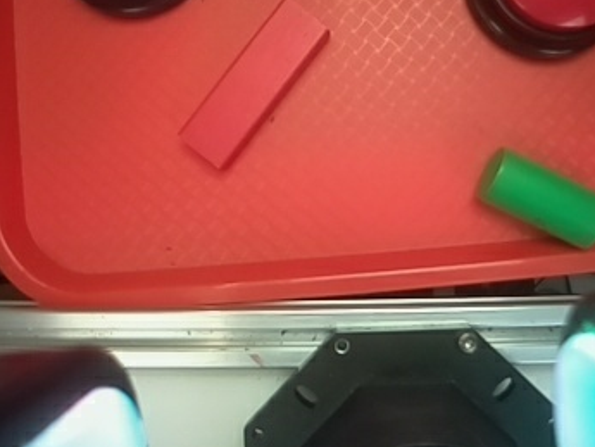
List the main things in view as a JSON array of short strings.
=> ["red tray", "red rectangular block", "green cylinder", "red button with a dark rim", "dark rounded object at the top edge", "metal rail", "black plate with screws", "gripper fingers"]
In this photo, does the red block at (256, 81) lie less than 500 mm from the point the shot was taken from? Answer yes or no.
=> yes
Is distance camera to the spot at pixel (133, 308) smaller than 690 mm? Answer yes or no.
=> yes
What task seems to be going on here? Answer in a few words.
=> Picking up objects from a tray
Tell me the distance between the red block at (256, 81) and the spot at pixel (511, 197).
=> 139 mm
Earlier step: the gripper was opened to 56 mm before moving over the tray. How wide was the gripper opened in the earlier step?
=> The gripper was opened to 56 mm.
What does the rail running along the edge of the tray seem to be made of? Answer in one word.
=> Metal
